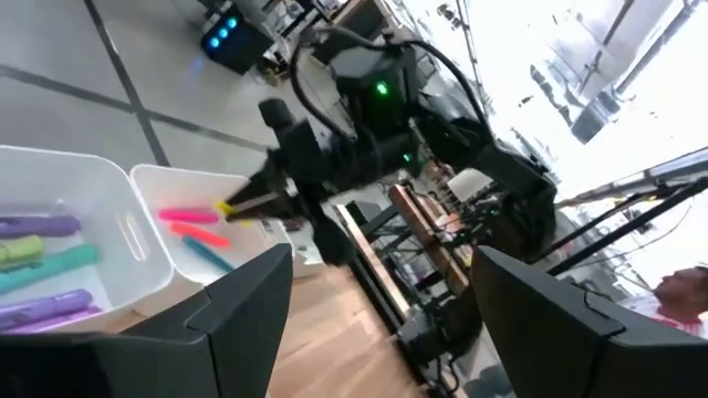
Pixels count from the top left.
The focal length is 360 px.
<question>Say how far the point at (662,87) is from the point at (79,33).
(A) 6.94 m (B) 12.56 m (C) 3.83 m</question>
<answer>(C)</answer>
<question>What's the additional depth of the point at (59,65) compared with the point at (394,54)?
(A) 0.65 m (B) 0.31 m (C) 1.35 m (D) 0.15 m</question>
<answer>(C)</answer>
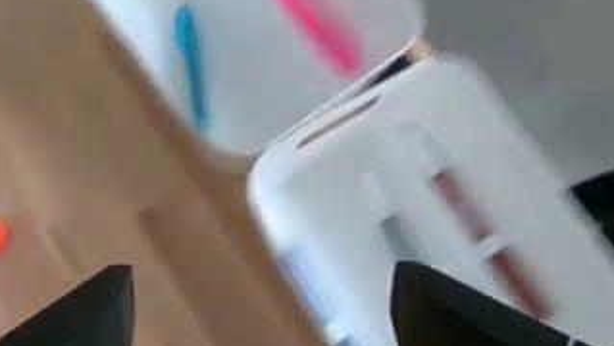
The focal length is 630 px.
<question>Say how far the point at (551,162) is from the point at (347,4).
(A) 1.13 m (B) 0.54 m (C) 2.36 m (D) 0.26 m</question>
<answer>(A)</answer>
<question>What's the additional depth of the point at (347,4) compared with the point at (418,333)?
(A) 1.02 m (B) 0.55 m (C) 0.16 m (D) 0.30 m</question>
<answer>(D)</answer>
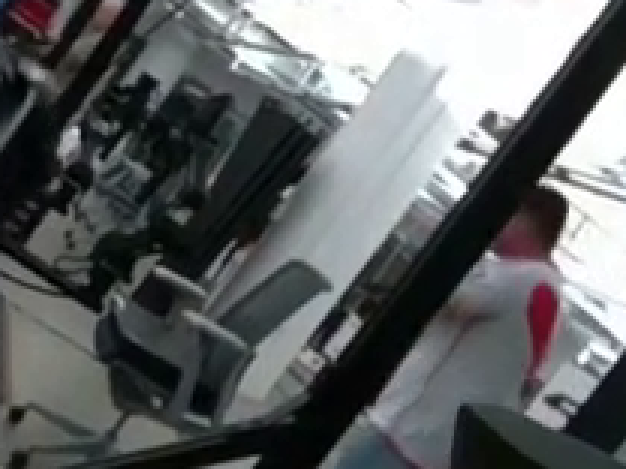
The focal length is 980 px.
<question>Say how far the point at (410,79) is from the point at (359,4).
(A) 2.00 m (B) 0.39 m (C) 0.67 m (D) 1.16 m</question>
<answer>(C)</answer>
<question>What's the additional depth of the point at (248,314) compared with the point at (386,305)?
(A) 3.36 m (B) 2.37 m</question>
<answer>(B)</answer>
